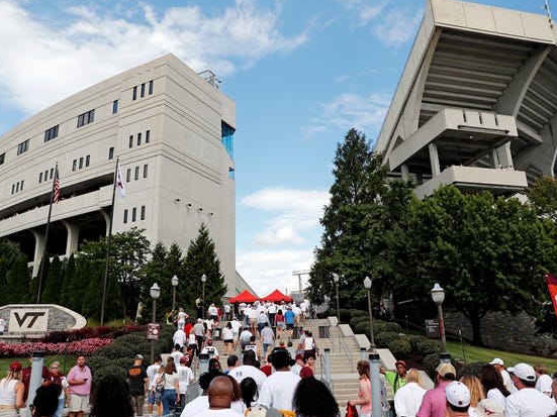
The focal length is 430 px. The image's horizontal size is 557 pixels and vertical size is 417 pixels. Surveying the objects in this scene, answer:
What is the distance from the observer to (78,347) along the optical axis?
19863 mm

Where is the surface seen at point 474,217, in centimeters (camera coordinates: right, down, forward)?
(1231, 57, 2680)

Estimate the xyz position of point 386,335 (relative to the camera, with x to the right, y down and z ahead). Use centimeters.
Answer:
(553, 651, 2179)

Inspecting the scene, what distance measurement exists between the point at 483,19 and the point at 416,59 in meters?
6.63

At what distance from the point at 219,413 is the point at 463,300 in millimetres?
25300

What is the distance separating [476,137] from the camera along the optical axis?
4029 cm

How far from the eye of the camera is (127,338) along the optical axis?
2052 centimetres

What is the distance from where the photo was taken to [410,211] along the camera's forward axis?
1174 inches

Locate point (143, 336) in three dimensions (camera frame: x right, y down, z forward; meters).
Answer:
(-6.76, 6.41, 21.26)

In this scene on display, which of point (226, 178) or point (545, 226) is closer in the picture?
point (545, 226)

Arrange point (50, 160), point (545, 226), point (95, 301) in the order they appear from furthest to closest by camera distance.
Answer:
point (50, 160) > point (95, 301) > point (545, 226)

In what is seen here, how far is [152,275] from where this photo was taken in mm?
36597

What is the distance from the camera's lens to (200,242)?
39733 millimetres

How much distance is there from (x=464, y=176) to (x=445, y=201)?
30.3ft

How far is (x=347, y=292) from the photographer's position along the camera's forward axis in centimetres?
3265

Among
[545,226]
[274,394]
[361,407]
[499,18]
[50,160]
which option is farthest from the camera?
[50,160]

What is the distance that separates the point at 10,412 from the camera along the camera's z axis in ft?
23.0

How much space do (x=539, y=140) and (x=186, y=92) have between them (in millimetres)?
40736

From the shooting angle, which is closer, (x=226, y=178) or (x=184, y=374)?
(x=184, y=374)

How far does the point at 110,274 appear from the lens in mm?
35688

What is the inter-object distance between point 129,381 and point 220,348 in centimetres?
1291

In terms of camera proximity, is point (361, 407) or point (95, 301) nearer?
point (361, 407)

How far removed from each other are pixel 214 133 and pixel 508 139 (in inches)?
1276
